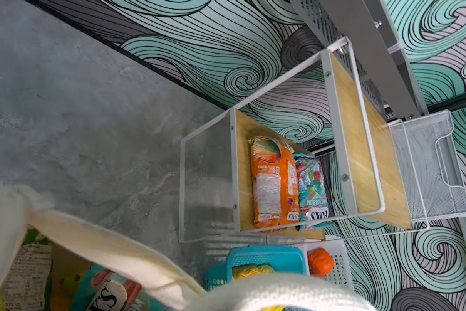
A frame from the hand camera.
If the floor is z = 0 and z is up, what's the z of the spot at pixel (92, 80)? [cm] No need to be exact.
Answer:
Approximately 0 cm
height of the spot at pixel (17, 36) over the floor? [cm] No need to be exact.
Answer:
Approximately 0 cm
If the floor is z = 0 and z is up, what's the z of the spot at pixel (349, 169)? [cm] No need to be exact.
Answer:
Approximately 34 cm
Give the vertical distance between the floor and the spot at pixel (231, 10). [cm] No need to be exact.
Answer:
Approximately 19 cm
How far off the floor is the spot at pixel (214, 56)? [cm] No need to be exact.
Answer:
Approximately 8 cm
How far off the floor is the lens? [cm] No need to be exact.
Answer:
Approximately 43 cm
